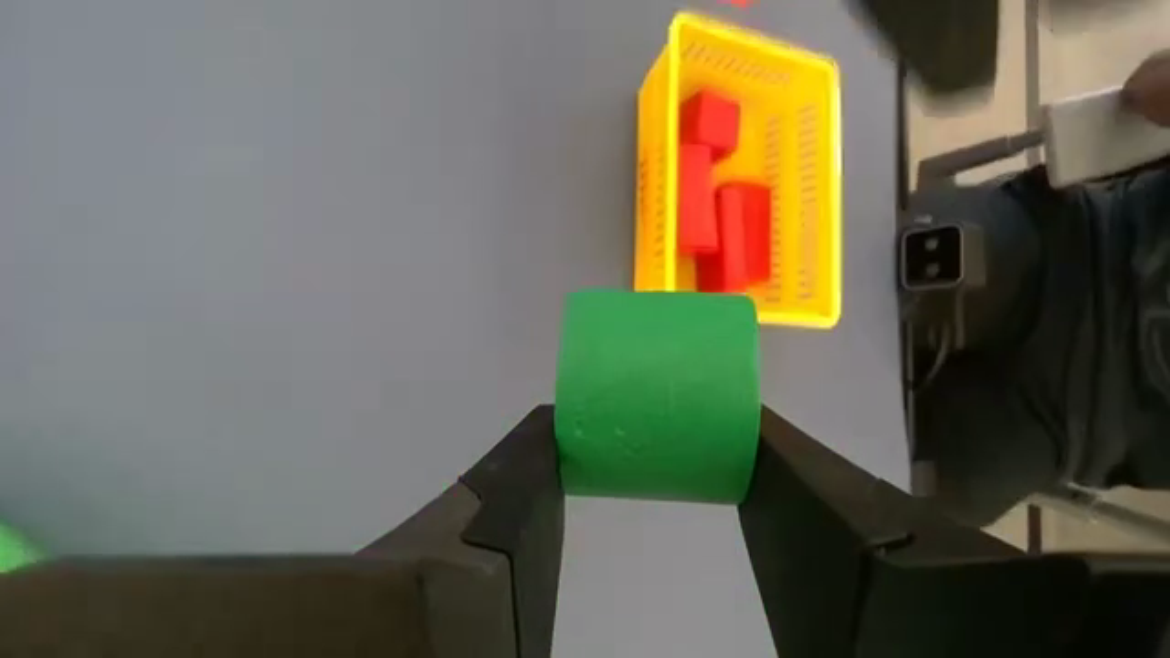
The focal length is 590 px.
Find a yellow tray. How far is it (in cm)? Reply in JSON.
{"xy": [721, 57], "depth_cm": 32.1}
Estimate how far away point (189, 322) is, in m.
0.253
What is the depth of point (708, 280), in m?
0.349
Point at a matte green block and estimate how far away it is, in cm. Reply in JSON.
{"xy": [660, 348], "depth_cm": 9.6}
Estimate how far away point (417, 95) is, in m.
0.297
